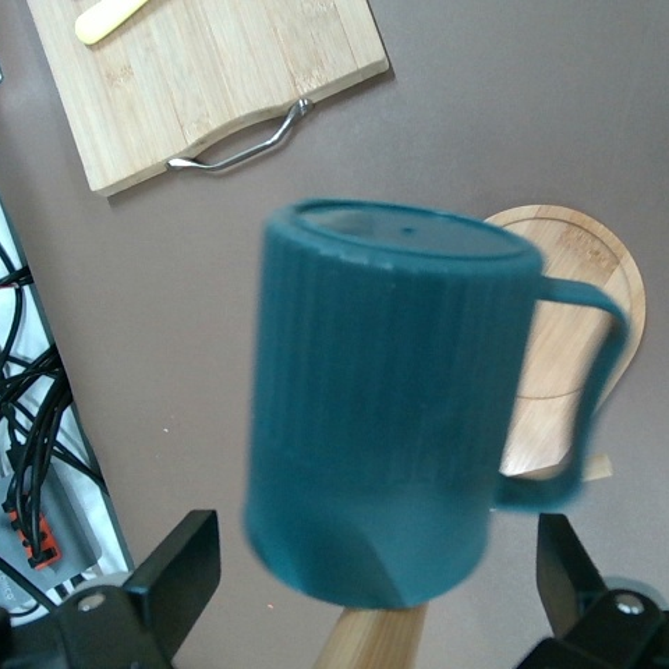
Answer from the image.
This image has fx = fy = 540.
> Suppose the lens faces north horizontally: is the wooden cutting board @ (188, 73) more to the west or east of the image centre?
West
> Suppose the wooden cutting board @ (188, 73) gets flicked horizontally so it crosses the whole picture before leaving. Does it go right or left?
Right
